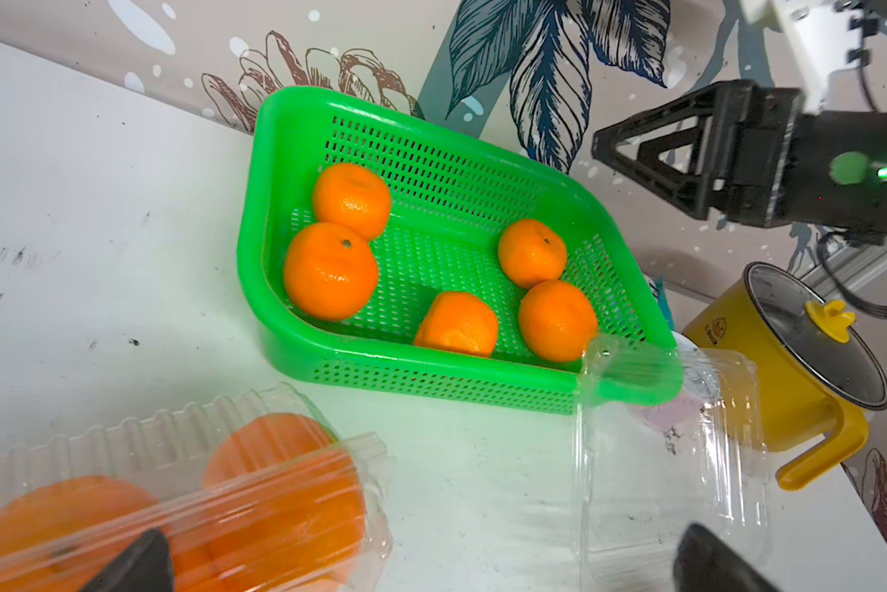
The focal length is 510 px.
Q: Need the vertical delta between the gripper's pointing axis and the container near x=282, y=577 in end-effector coordinates.
A: down: 0.088 m
Q: Along the viewing direction, how far away is the container near x=282, y=577?
A: 0.181 m
Q: Is the container near x=282, y=577 right of the gripper or left of it?
A: left
